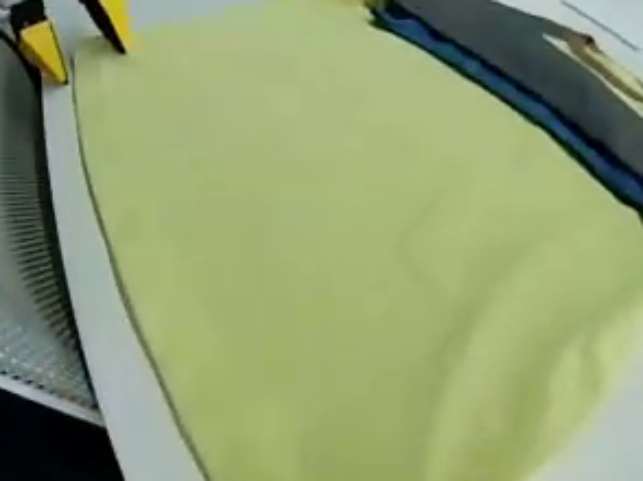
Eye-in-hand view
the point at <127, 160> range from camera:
0.21 m.
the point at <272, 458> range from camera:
0.12 m.
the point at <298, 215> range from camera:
0.18 m.
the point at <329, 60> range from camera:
0.28 m.
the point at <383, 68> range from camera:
0.28 m.
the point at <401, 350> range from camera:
0.14 m.
